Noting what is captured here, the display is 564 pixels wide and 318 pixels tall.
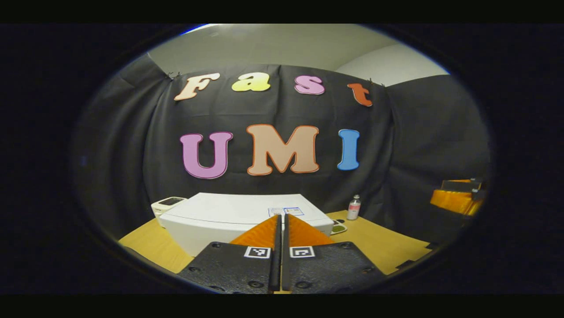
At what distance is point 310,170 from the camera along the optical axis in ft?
2.36

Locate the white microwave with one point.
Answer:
(229, 216)

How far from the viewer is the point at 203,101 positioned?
2.043ft

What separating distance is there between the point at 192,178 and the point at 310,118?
0.73 metres

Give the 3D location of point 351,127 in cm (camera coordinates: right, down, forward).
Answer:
(40.2, -22.7, 72.9)

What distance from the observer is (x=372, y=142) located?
2.220 feet

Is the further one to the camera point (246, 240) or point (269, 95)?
point (269, 95)

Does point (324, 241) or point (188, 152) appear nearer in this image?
point (324, 241)

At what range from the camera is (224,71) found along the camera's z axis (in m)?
0.64

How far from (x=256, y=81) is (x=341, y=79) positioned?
0.56m

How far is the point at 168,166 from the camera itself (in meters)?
0.60

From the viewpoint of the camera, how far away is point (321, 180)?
731 mm

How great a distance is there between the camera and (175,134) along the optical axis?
1.970ft

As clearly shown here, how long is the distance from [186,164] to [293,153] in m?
0.57

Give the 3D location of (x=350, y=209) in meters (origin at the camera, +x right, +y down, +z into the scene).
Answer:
(0.346, 0.272, 0.614)

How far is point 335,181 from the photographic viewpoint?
741 mm

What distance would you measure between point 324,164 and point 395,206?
53.9 cm

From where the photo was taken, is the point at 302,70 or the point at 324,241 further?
the point at 302,70
